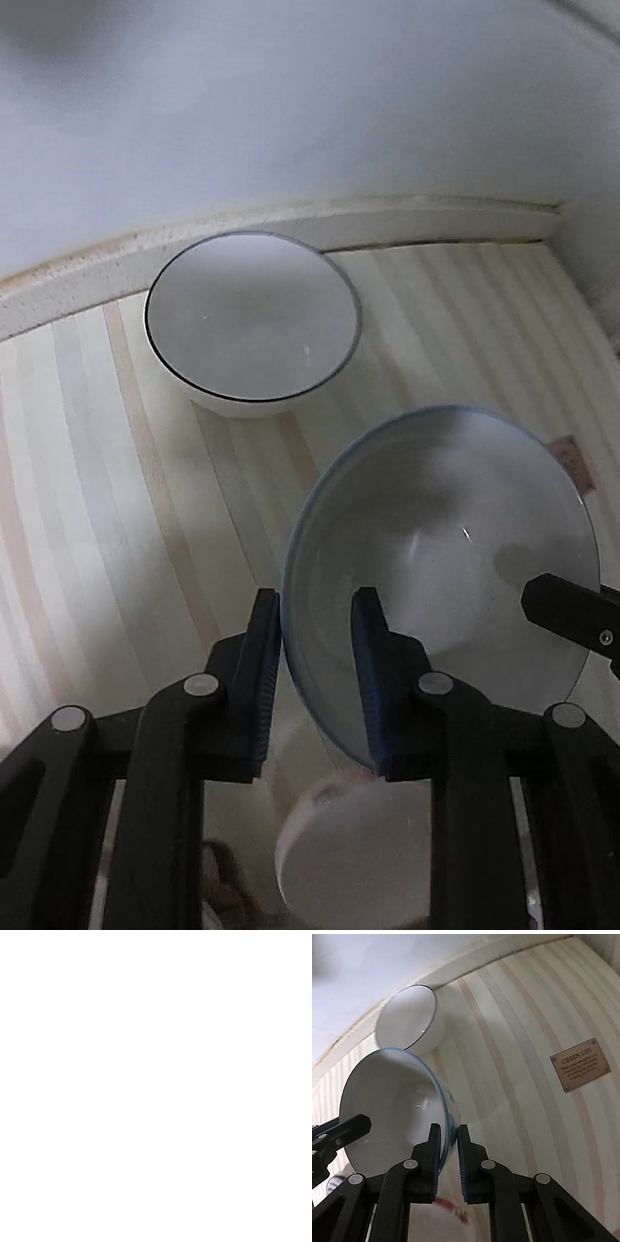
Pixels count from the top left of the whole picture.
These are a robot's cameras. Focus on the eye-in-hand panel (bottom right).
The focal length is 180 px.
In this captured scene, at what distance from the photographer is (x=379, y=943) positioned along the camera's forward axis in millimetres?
182

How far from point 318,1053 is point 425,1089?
38.8 centimetres

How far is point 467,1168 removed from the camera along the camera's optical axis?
0.232 ft

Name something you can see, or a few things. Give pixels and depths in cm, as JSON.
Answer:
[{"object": "black-rimmed white bowl", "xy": [408, 1022], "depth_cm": 29.6}, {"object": "brown plaque", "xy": [580, 1064], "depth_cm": 19.7}, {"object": "desk", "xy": [522, 1031], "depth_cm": 23.0}]

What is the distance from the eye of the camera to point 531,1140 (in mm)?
206

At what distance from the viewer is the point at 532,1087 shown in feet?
0.707

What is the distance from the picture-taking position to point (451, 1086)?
0.830ft

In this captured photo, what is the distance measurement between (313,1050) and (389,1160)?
1.270 ft

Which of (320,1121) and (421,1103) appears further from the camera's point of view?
(320,1121)

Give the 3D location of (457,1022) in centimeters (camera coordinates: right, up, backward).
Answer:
(-1.2, 10.2, -26.8)

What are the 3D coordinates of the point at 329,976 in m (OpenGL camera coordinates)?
(-0.217, 0.182, -0.187)

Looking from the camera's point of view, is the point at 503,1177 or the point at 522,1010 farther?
the point at 522,1010

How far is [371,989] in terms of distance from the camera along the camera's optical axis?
0.258 metres

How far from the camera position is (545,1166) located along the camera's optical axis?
193 mm

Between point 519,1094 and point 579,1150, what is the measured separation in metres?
0.107

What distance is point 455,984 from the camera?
283 mm

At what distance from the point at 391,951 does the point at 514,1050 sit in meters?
0.242
